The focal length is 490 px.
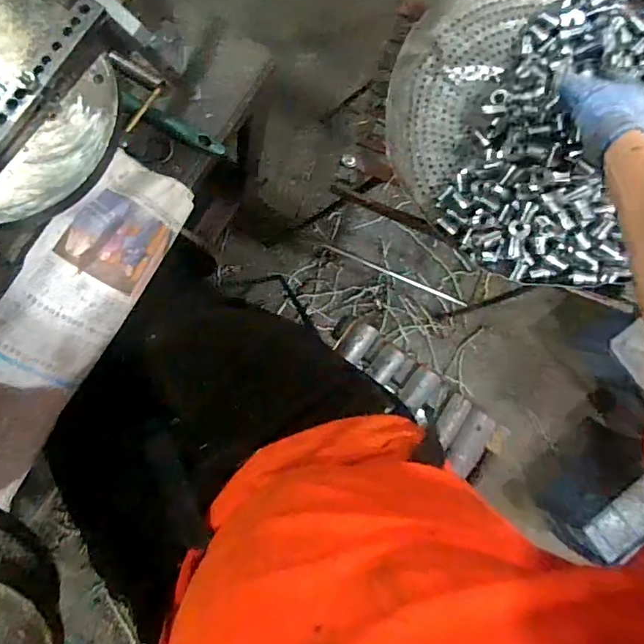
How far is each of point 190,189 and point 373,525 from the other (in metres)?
0.353

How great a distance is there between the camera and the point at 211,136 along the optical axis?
484mm

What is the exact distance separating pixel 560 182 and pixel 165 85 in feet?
1.450

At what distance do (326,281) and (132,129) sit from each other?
0.820 meters

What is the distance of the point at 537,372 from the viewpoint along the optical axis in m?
1.348

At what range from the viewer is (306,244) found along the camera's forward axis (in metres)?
1.220

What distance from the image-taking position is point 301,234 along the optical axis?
3.982 feet

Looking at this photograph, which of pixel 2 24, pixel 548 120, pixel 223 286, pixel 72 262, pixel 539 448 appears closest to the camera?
pixel 2 24

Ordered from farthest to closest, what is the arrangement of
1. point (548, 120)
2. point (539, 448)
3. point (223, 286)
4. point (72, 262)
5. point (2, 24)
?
point (539, 448), point (223, 286), point (548, 120), point (72, 262), point (2, 24)

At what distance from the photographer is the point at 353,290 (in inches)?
49.52

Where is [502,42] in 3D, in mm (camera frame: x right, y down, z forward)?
(223, -353, 602)

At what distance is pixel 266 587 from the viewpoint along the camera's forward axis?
31.5 cm

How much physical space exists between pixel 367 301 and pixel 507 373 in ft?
1.311

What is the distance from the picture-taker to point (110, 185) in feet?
1.473

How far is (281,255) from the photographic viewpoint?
3.995 feet

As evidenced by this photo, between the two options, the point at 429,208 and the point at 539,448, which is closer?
the point at 429,208

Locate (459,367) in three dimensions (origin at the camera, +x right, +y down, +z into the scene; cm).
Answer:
(33.3, 9.7, 132.2)

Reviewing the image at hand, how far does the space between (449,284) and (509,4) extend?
759mm

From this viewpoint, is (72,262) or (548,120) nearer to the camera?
(72,262)

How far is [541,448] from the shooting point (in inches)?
52.93

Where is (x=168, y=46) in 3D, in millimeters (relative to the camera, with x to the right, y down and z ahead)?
(-166, -299, 474)

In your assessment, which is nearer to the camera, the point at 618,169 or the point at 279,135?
the point at 618,169

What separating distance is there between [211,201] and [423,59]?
685mm
